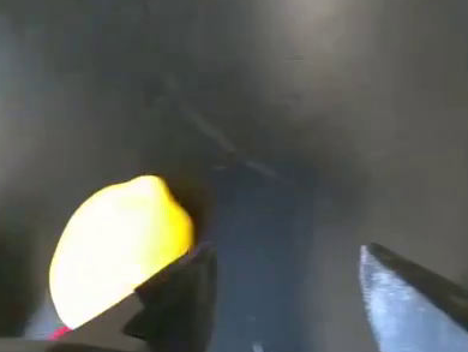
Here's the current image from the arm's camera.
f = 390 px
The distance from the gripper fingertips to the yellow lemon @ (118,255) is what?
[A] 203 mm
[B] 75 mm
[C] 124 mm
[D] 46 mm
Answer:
B
